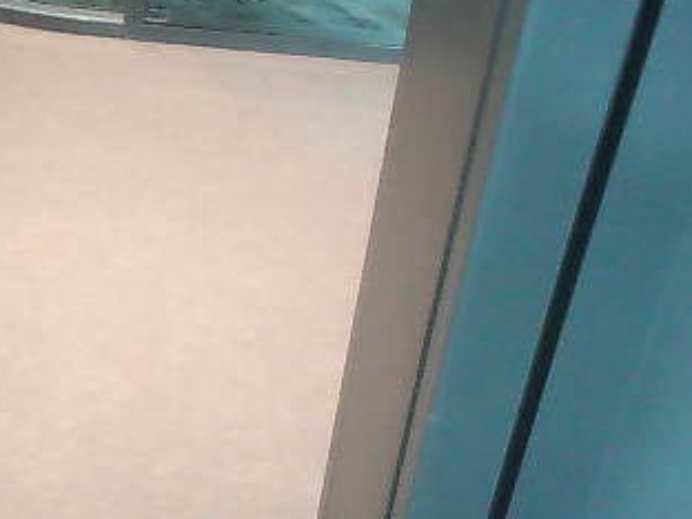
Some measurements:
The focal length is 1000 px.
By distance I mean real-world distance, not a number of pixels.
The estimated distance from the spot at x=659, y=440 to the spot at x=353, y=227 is 154 centimetres.
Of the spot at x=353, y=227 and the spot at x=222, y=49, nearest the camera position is the spot at x=353, y=227.
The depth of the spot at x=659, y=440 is 27 centimetres.
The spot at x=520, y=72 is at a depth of 20 centimetres.
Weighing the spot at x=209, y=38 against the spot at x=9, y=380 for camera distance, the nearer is the spot at x=9, y=380.
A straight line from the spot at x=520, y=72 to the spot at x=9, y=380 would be 126 centimetres long.
